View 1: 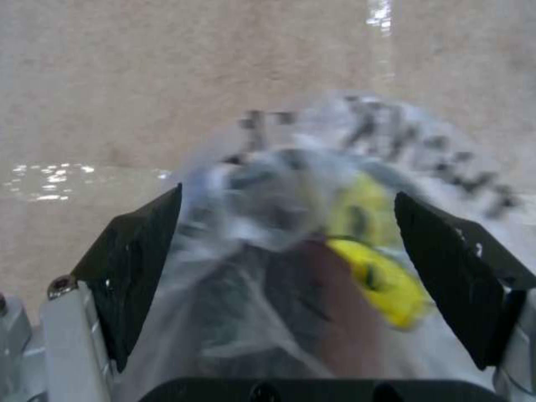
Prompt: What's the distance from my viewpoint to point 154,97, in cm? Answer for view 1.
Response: 41.8 cm

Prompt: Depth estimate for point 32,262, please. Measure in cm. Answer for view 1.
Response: 37.9 cm

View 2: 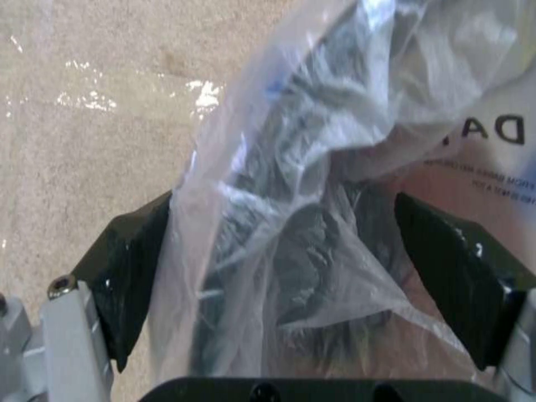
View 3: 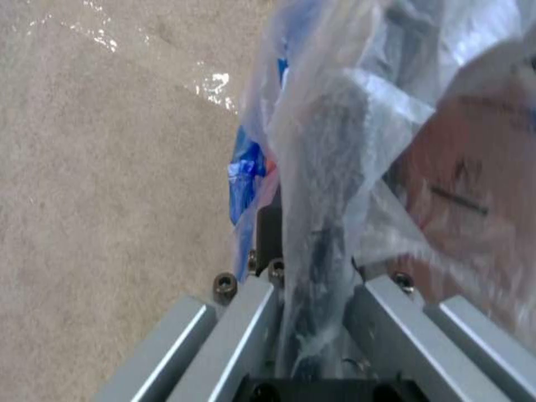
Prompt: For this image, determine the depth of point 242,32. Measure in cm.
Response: 46.7 cm

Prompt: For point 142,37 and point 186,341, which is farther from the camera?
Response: point 142,37

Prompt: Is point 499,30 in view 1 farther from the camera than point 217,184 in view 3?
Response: yes

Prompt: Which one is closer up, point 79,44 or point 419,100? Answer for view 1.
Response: point 79,44

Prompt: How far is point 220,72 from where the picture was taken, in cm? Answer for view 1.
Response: 43.0 cm

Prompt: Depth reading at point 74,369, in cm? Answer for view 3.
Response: 43.5 cm

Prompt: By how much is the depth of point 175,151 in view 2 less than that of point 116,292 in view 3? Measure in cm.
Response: 9.7 cm

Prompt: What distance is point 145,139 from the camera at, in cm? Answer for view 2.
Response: 34.6 cm

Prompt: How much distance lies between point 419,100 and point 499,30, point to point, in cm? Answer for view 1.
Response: 22.8 cm

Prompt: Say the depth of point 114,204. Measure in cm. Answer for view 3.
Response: 44.7 cm

